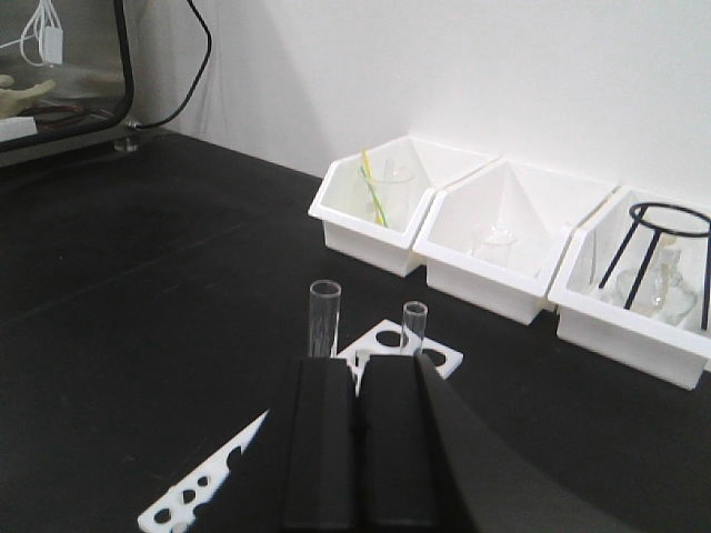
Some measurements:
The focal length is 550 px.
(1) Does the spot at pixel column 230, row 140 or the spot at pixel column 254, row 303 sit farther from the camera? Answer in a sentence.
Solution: Comparing the spot at pixel column 230, row 140 with the spot at pixel column 254, row 303, the object at greater depth is the spot at pixel column 230, row 140.
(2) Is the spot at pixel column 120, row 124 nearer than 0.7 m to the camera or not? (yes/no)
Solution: no
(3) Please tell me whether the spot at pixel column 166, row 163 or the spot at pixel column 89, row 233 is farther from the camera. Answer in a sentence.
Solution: For the spot at pixel column 166, row 163 versus the spot at pixel column 89, row 233, the deeper object is the spot at pixel column 166, row 163.
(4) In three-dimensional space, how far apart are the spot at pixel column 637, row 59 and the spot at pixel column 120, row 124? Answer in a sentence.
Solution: The spot at pixel column 637, row 59 and the spot at pixel column 120, row 124 are 0.86 m apart.
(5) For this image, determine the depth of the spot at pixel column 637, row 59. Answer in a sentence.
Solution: The range from the camera to the spot at pixel column 637, row 59 is 0.65 m.
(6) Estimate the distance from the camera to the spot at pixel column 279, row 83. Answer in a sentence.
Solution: The range from the camera to the spot at pixel column 279, row 83 is 1.00 m.
